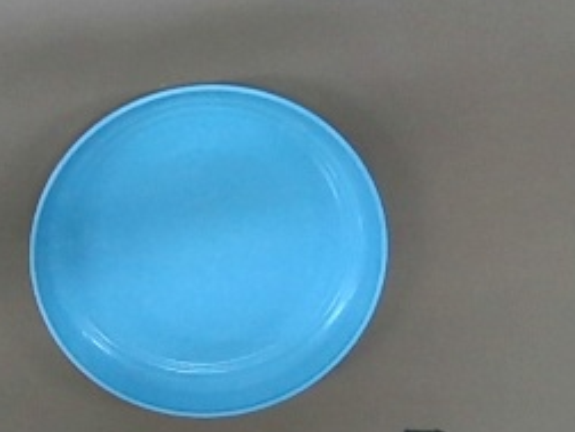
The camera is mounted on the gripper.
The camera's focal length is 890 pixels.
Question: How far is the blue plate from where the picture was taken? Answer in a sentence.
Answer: I'd estimate 50.8 cm.

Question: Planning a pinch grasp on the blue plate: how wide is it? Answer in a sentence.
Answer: I'd say 19.7 cm.

